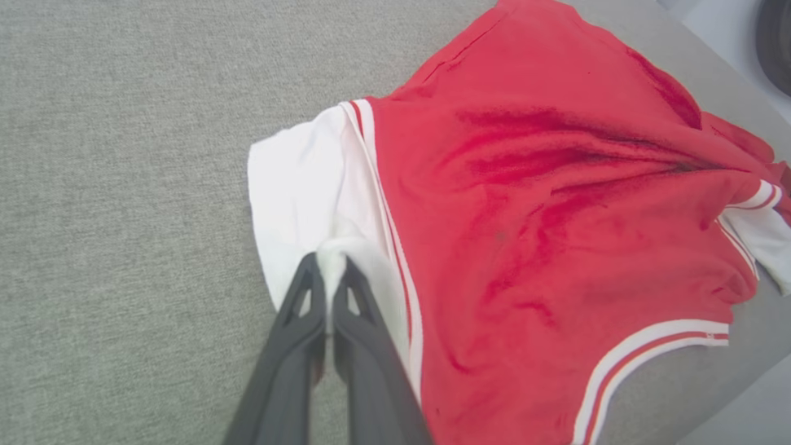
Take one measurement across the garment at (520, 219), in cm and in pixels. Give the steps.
Physical size ≈ 21.1 cm
Endpoints: (415, 73), (630, 373)
Apparent size = √((630 − 415)² + (373 − 73)²) = 369 px
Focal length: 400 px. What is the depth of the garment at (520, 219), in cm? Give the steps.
Depth = focal length × physical size / apparent size = 400 × 21.1 / 369 = 22.9 cm
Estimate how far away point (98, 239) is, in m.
0.161
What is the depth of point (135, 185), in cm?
17.6
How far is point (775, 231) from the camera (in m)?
0.280
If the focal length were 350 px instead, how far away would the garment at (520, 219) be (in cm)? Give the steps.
Depth = focal length × physical size / apparent size = 350 × 21.1 / 369 = 20.0 cm
